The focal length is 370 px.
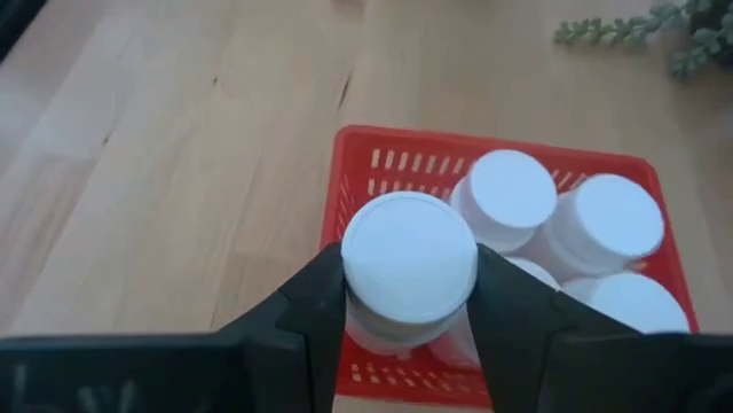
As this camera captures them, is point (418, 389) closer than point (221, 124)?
Yes

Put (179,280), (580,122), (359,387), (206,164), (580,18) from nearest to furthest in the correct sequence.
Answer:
(359,387)
(179,280)
(206,164)
(580,122)
(580,18)

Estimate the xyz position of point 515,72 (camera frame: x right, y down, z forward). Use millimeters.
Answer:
(111, -99, 274)

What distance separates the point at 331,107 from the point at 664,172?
228 millimetres

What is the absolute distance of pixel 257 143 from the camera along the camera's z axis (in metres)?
0.235

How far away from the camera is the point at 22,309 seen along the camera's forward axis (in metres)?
0.187

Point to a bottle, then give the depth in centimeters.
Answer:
[409, 270], 10.1 centimeters

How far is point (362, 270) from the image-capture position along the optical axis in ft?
0.331

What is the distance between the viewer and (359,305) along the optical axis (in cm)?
10.1

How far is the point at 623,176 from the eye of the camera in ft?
0.593

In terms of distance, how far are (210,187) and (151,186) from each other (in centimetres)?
3.4

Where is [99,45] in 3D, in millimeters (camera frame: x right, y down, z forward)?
(-187, -113, 259)

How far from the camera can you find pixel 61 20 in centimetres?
26.6

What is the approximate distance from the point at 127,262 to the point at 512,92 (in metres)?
0.268

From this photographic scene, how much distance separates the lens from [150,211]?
21.2 centimetres

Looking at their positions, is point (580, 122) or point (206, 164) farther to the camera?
point (580, 122)

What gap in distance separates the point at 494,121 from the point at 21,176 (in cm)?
29.5

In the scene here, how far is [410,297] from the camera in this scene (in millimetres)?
98
